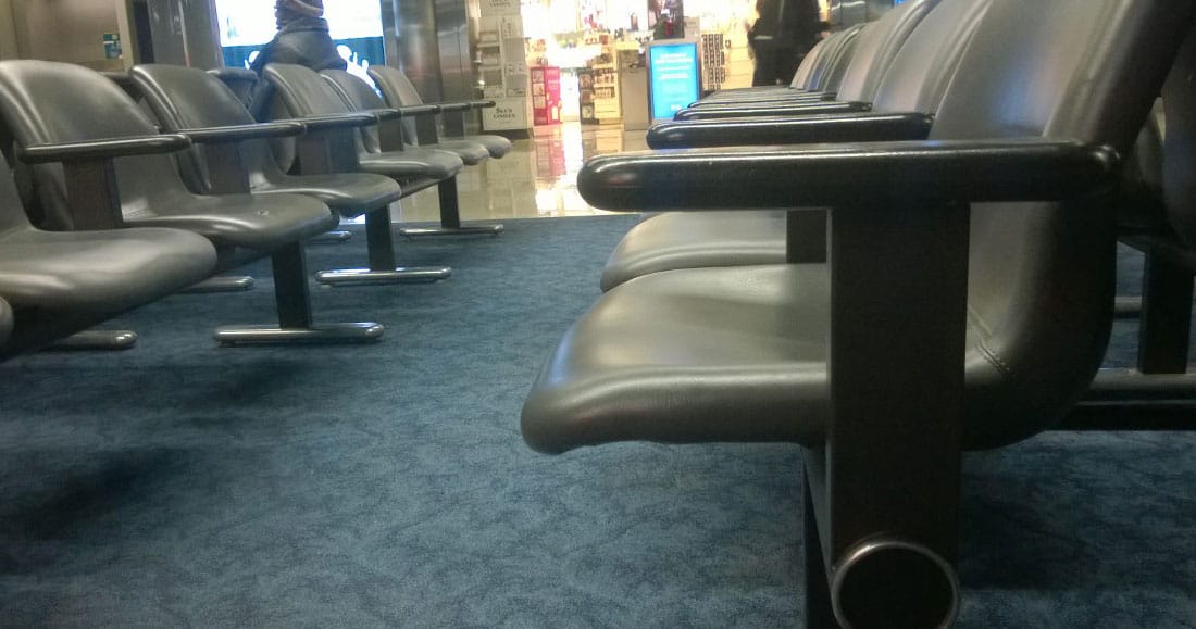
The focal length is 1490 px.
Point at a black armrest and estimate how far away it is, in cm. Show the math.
Pixel: (846, 176)
Opposite edges: (577, 186), (1113, 166)
Apparent size = sqrt((1113 - 577)^2 + (186 - 166)^2) = 536 px
True size: about 47.2 cm
Distance = focal length * true size / apparent size = 1490 * 47.2 / 536 = 131.2 cm
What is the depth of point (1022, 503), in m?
1.892
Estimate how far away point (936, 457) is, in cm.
136.8
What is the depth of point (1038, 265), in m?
1.380
